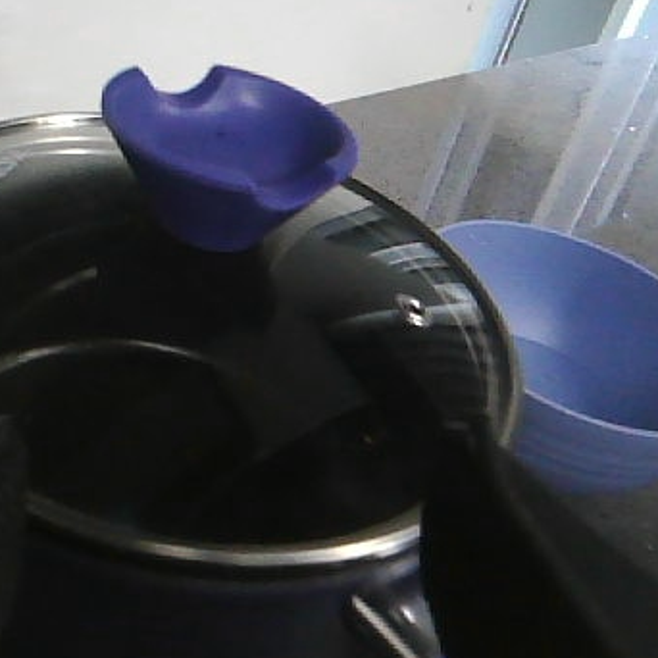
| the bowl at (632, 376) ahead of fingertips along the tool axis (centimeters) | 31.2 |
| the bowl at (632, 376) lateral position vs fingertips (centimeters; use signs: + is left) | -20.0 |
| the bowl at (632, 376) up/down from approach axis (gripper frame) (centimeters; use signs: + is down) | 16.5 |
